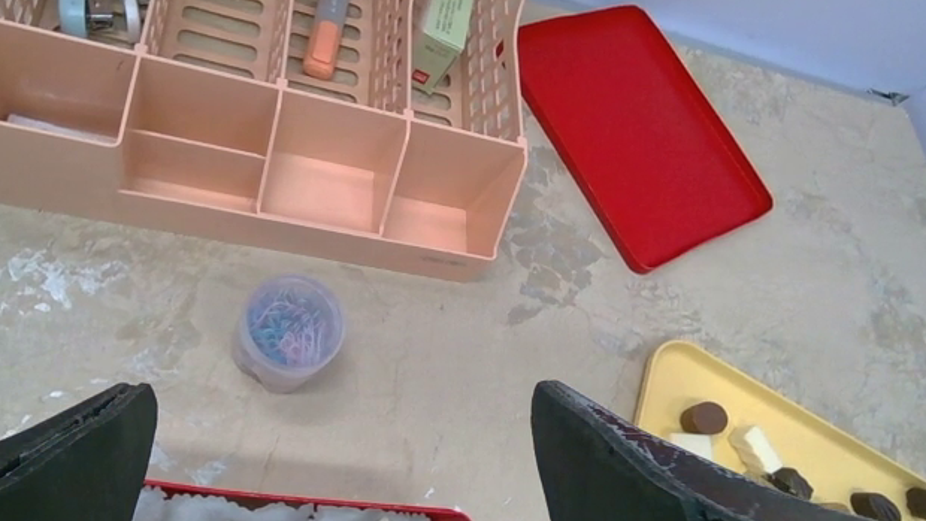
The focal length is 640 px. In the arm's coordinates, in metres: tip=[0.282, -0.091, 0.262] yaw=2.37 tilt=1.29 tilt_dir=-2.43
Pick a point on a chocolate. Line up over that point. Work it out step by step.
Chocolate: pixel (705, 420)
Where the gripper would land: (224, 507)
Gap right in the image ≈ 0.342 m
Gap up in the image ≈ 0.074 m
Image right, in the arm's axes = (cos(yaw), sin(yaw)) = (cos(2.37), sin(2.37)) = (-0.717, 0.697)
Image up, in the arm's axes = (-sin(yaw), cos(yaw)) = (-0.697, -0.717)
Move = gap right × image right + gap up × image up = 0.342 × (-0.717, 0.697) + 0.074 × (-0.697, -0.717) = (-0.297, 0.185) m
Target = tip + move = (0.282, -0.091) + (-0.297, 0.185) = (-0.015, 0.094) m
Distance to move = √((-0.297)² + 0.185²) = 0.350 m
Lined up before the move (within 0.02 m)? 0.350 ≥ 0.02, so no
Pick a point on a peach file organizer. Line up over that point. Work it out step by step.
Peach file organizer: pixel (348, 169)
Where the gripper would land: (224, 507)
Gap right in the image ≈ 0.059 m
Gap up in the image ≈ 0.223 m
Image right, in the arm's axes = (cos(yaw), sin(yaw)) = (cos(2.37), sin(2.37)) = (-0.717, 0.697)
Image up, in the arm's axes = (-sin(yaw), cos(yaw)) = (-0.697, -0.717)
Move = gap right × image right + gap up × image up = 0.059 × (-0.717, 0.697) + 0.223 × (-0.697, -0.717) = (-0.198, -0.119) m
Target = tip + move = (0.282, -0.091) + (-0.198, -0.119) = (0.084, -0.210) m
Distance to move = √((-0.198)² + (-0.119)²) = 0.231 m
Lined up before the move (within 0.02 m)? 0.231 ≥ 0.02, so no
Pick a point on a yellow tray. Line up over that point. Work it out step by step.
Yellow tray: pixel (687, 379)
Where the gripper would land: (224, 507)
Gap right in the image ≈ 0.347 m
Gap up in the image ≈ 0.110 m
Image right, in the arm's axes = (cos(yaw), sin(yaw)) = (cos(2.37), sin(2.37)) = (-0.717, 0.697)
Image up, in the arm's axes = (-sin(yaw), cos(yaw)) = (-0.697, -0.717)
Move = gap right × image right + gap up × image up = 0.347 × (-0.717, 0.697) + 0.110 × (-0.697, -0.717) = (-0.325, 0.163) m
Target = tip + move = (0.282, -0.091) + (-0.325, 0.163) = (-0.043, 0.072) m
Distance to move = √((-0.325)² + 0.163²) = 0.364 m
Lined up before the move (within 0.02 m)? 0.364 ≥ 0.02, so no
